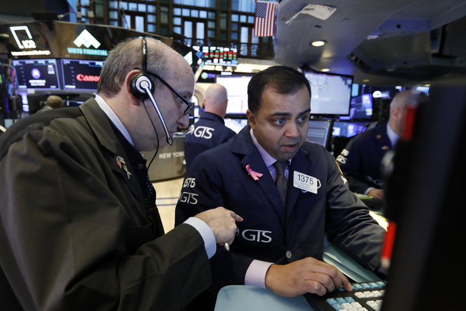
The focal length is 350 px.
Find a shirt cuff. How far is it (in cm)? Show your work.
Position in the image: (204, 234)
Edges: (193, 217), (214, 254)
Apparent span = √((214 - 193)² + (254 - 217)²) = 43 px
Physical span ≈ 9.8 cm
Distance = focal length · physical span / apparent span = 350 · 9.8 / 43 = 79.8 cm
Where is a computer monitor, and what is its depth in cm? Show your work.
Position in the image: (329, 93)
Edges: (312, 72), (346, 115)
Apparent span = √((346 - 312)² + (115 - 72)²) = 55 px
Physical span ≈ 49.6 cm
Distance = focal length · physical span / apparent span = 350 · 49.6 / 55 = 315.6 cm
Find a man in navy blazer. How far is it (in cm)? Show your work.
Position in the image: (261, 204)
Edges: (250, 80), (308, 292)
Apparent span = √((308 - 250)² + (292 - 80)²) = 220 px
Physical span ≈ 71.7 cm
Distance = focal length · physical span / apparent span = 350 · 71.7 / 220 = 114.1 cm
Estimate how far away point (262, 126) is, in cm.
118.7
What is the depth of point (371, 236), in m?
1.074
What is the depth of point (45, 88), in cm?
445.0
